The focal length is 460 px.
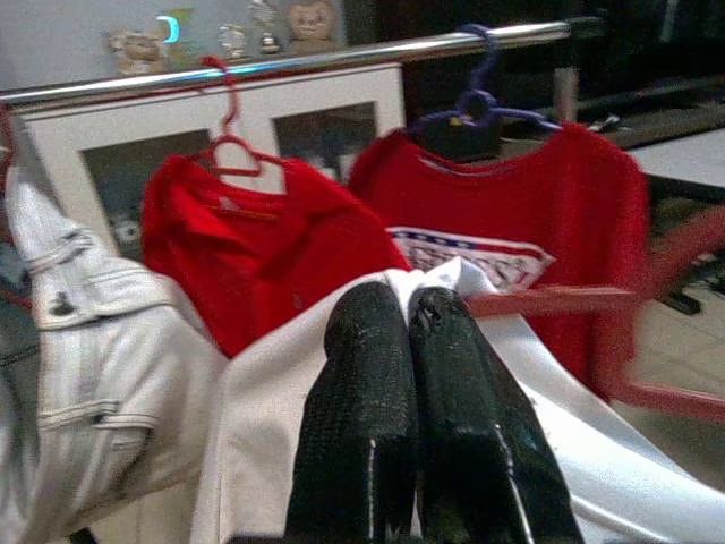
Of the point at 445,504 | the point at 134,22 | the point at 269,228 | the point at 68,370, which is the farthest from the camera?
the point at 134,22

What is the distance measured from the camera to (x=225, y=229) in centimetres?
51.6

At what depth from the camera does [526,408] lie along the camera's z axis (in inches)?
2.53

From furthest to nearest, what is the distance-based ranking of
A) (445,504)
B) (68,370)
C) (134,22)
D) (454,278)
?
(134,22)
(68,370)
(454,278)
(445,504)

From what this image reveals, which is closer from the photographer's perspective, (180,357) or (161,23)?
(180,357)

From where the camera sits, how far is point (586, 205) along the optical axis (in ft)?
1.668

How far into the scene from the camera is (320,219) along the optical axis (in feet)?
1.419

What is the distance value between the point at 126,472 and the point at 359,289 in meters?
0.444

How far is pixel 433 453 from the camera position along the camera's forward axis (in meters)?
0.062

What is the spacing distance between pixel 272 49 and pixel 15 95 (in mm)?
799

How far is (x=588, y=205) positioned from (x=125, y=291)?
474mm

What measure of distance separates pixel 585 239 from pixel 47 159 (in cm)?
90.6

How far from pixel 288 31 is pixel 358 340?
1.181 metres

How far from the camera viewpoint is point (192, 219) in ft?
1.684

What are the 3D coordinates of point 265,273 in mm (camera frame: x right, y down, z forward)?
(-113, 1, 507)

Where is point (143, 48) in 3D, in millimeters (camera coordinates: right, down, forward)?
(-494, -493, 998)

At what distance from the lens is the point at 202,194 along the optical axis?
0.531 m

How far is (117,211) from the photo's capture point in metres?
0.946

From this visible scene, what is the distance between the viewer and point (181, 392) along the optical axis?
42.7cm

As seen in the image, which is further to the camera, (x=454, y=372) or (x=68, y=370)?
(x=68, y=370)

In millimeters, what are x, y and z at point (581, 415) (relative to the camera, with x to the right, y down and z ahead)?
(53, 36, 115)

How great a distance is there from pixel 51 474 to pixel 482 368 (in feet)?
1.379

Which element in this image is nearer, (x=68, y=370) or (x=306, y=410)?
(x=306, y=410)
